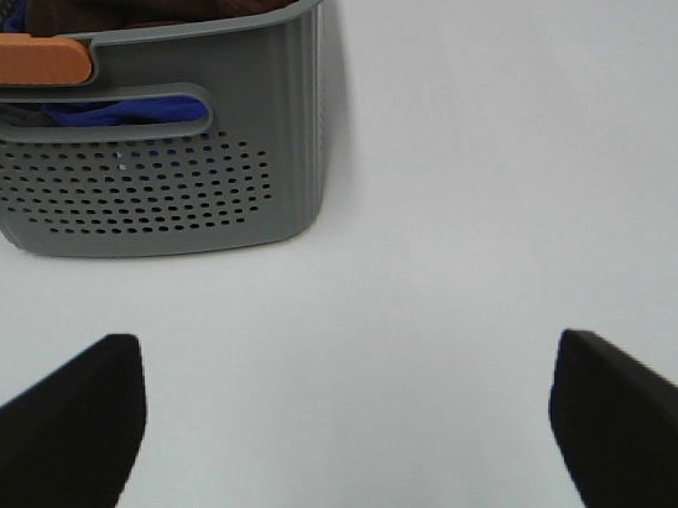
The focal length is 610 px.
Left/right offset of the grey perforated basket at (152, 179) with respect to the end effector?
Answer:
left: 116 millimetres
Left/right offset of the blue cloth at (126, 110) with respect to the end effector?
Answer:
left: 122 millimetres
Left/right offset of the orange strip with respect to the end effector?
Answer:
left: 155 millimetres
